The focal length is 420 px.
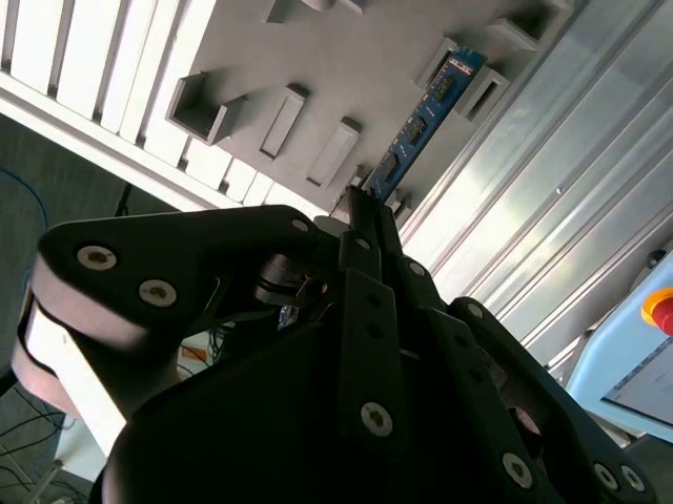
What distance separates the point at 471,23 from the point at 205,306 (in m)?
0.27

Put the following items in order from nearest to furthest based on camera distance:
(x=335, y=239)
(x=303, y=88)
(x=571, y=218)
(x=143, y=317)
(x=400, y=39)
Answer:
(x=143, y=317) → (x=335, y=239) → (x=400, y=39) → (x=303, y=88) → (x=571, y=218)

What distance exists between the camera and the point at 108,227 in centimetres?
8.2

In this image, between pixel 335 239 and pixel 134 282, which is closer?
pixel 134 282

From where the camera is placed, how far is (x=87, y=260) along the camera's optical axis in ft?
0.24

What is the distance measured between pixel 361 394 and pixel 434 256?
31.0 cm

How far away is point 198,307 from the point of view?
78mm

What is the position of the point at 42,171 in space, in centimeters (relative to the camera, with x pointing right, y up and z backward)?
(-95.8, 25.2, -134.9)

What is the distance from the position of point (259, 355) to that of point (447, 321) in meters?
0.05

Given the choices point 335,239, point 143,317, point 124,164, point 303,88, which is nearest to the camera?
point 143,317

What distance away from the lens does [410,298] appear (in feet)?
0.38

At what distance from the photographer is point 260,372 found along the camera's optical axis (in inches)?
2.87

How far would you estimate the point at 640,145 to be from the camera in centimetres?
30.5

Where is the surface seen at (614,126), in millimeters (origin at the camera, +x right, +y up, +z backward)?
(204, 89, -301)

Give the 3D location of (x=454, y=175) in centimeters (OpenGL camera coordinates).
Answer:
(9.5, 5.8, -33.2)

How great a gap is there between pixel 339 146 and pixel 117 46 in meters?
0.19

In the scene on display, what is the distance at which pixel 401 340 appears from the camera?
11.0 cm

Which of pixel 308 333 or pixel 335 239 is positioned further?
pixel 335 239

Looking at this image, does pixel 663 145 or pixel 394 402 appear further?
pixel 663 145

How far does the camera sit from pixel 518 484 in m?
0.07

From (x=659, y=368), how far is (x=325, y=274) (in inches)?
15.03

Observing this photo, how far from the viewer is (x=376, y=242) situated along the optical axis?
134 millimetres

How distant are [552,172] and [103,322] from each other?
33.6 centimetres
